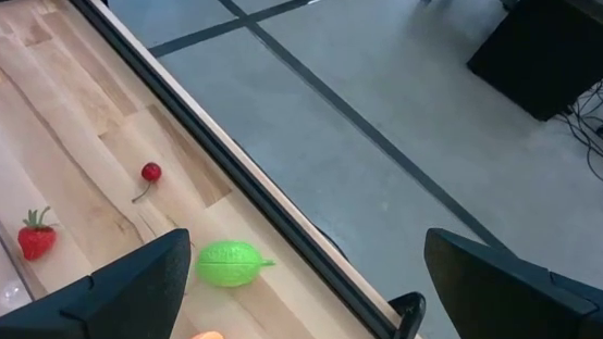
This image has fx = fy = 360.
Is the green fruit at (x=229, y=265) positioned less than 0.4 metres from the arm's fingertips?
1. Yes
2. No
1.
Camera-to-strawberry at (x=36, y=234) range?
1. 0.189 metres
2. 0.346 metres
2.
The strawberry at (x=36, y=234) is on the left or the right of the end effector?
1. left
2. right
1.
